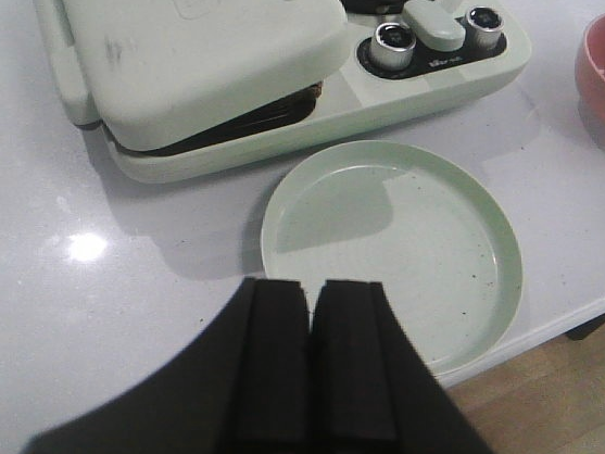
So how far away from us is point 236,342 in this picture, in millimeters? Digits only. 91
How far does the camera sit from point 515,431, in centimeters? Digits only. 108.5
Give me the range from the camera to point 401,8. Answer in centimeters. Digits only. 43.0
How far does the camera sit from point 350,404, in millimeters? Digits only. 78
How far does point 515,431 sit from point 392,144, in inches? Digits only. 35.0
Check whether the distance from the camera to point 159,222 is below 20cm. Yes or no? No
